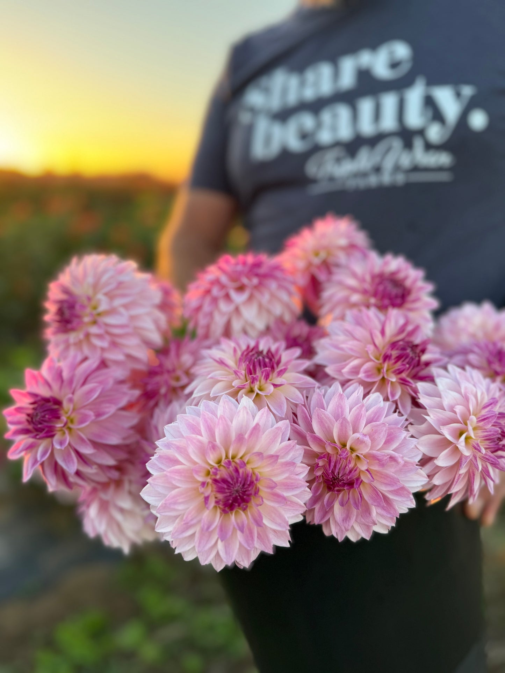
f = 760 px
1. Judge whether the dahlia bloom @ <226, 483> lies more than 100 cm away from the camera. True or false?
false
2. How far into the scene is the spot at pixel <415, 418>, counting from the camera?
61.5 cm
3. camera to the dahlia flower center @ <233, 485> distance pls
53.6 cm
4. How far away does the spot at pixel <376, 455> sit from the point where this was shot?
55.8 cm
